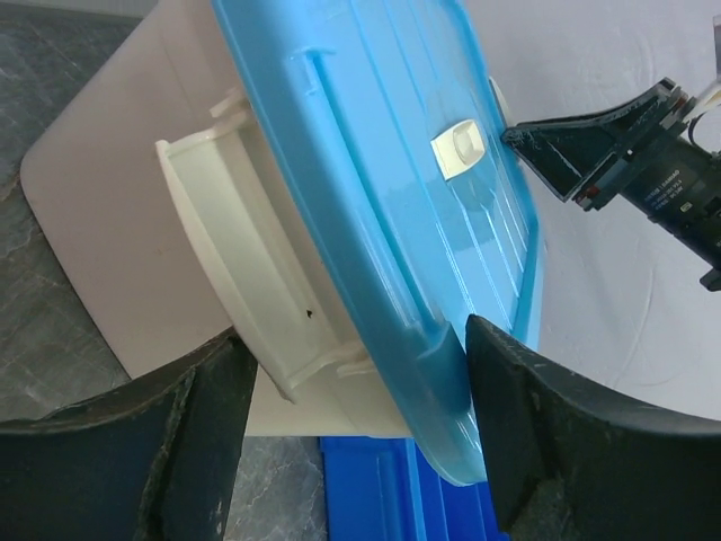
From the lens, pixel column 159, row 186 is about 16 cm away.
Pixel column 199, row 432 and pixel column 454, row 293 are 10 cm apart.
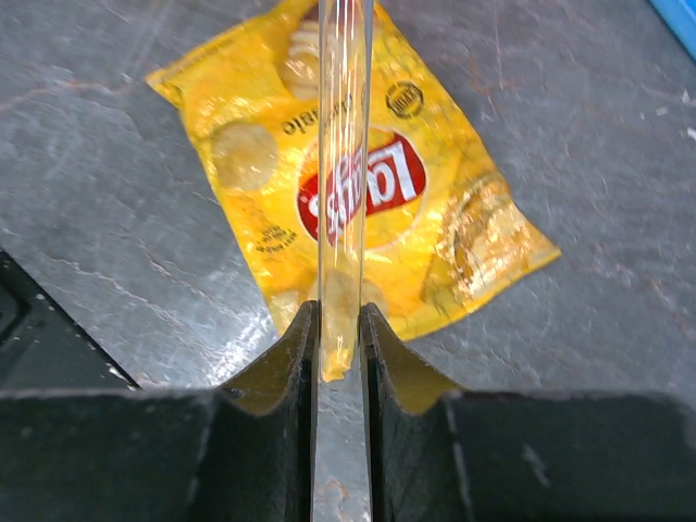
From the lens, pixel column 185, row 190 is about 30 cm away.
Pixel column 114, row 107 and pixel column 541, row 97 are 30 cm apart.
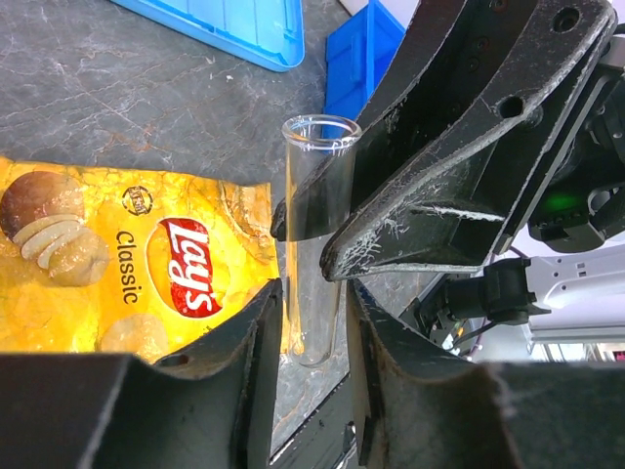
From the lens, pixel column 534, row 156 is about 14 cm away.
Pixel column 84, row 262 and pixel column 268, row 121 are 25 cm apart.
